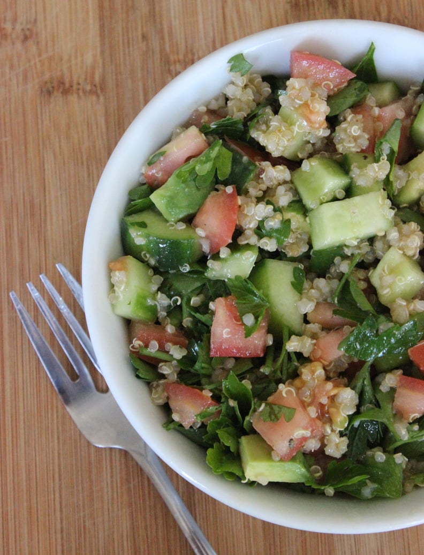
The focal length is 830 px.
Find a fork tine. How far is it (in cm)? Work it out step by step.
Pixel: (61, 336)
Edge pixels: (29, 282), (93, 388)
Size in the image = √((93 - 29)² + (388 - 282)²) = 124 px
Real size ≈ 4.6 cm
Depth = focal length × real size / size in the image = 830 × 4.6 / 124 = 30.8 cm
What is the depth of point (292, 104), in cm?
26.1
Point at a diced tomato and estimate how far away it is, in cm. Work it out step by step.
Pixel: (289, 429)
Edge pixels: (268, 398), (302, 446)
Size in the image = √((302 - 268)² + (446 - 398)²) = 59 px
Real size ≈ 1.8 cm
Depth = focal length × real size / size in the image = 830 × 1.8 / 59 = 25.3 cm
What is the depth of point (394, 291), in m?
0.256
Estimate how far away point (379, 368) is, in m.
0.262
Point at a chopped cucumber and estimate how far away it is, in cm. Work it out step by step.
Pixel: (350, 219)
Edge pixels: (311, 232), (389, 207)
Size in the image = √((389 - 311)² + (232 - 207)²) = 82 px
Real size ≈ 2.5 cm
Depth = focal length × real size / size in the image = 830 × 2.5 / 82 = 25.3 cm
